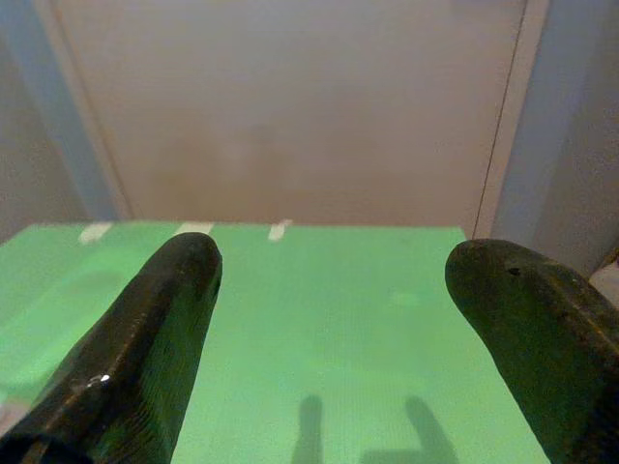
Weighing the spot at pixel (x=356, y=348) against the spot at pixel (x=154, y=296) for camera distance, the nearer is the spot at pixel (x=154, y=296).
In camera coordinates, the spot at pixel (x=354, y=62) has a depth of 738 mm.
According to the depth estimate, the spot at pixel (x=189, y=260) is 84 mm from the camera.
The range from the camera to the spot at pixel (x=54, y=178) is 897 mm.
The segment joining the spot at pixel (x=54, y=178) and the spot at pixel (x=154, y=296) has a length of 1010 mm.
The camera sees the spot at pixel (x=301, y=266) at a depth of 426 mm.
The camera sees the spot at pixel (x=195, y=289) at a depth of 82 mm.
